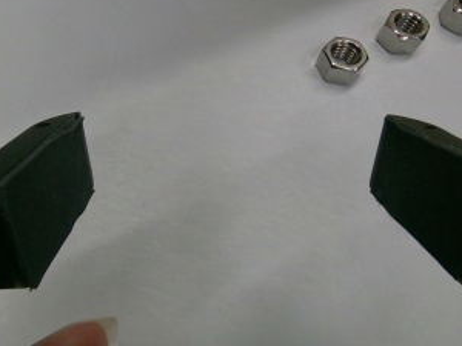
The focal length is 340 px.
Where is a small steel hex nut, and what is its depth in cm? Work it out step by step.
Location: (404, 31)
Opposite edges: (391, 51), (415, 12)
Size in pixels = √((415 - 391)² + (51 - 12)²) = 46 px
Physical size ≈ 2.4 cm
Depth = focal length × physical size / size in pixels = 340 × 2.4 / 46 = 17.7 cm
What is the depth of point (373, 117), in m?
0.164
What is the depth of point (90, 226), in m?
0.140
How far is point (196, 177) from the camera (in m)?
0.150
